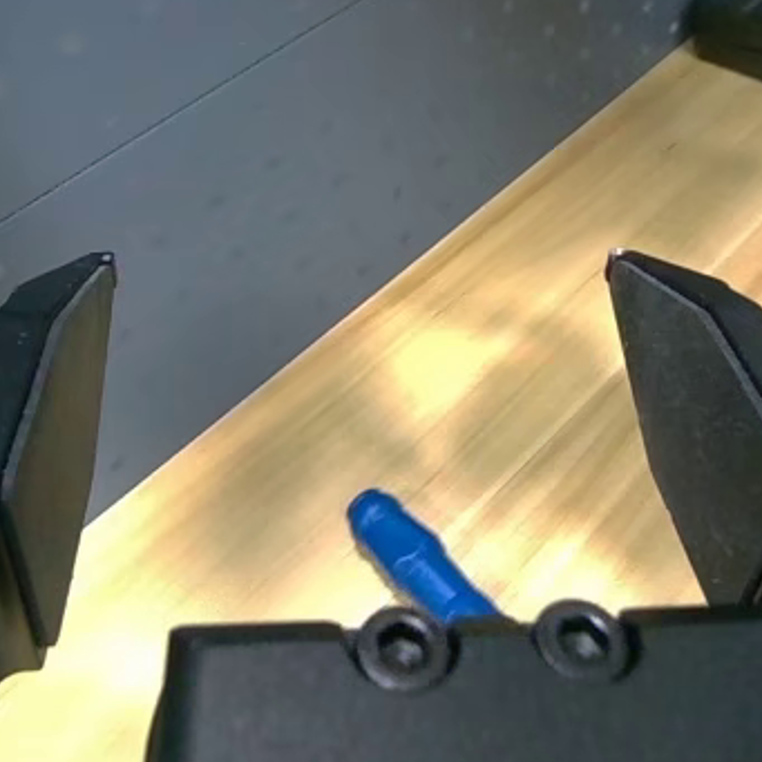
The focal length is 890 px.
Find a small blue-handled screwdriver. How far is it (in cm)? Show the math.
Position in the image: (412, 557)
Opposite edges: (396, 586), (439, 543)
Size in pixels = √((439 - 396)² + (586 - 543)²) = 61 px
True size ≈ 1.9 cm
Depth = focal length × true size / size in pixels = 890 × 1.9 / 61 = 27.7 cm
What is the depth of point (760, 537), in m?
0.09
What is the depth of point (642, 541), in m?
0.30
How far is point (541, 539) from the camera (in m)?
0.30
